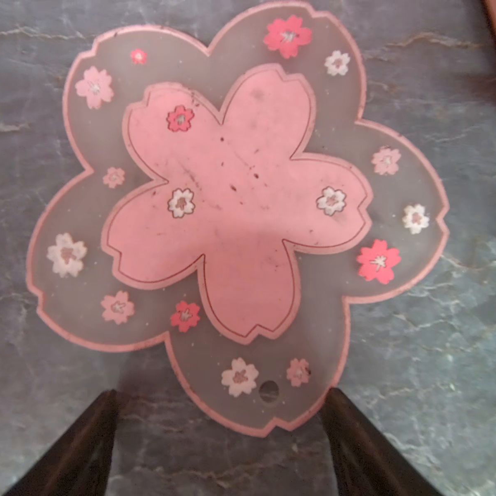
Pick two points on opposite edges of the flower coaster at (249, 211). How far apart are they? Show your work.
Physical size ≈ 14.9 cm
Edge pixels: (63, 102), (405, 289)
Size in the image = √((405 - 63)² + (289 - 102)²) = 390 px
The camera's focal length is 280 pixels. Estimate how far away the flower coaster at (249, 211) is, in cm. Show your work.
Depth = focal length × physical size / size in the image = 280 × 14.9 / 390 = 10.7 cm
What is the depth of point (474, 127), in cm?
11.2
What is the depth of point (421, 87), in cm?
11.4
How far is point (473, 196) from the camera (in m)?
0.108
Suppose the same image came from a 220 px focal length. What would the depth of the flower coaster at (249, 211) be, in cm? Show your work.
Depth = focal length × physical size / size in the image = 220 × 14.9 / 390 = 8.4 cm
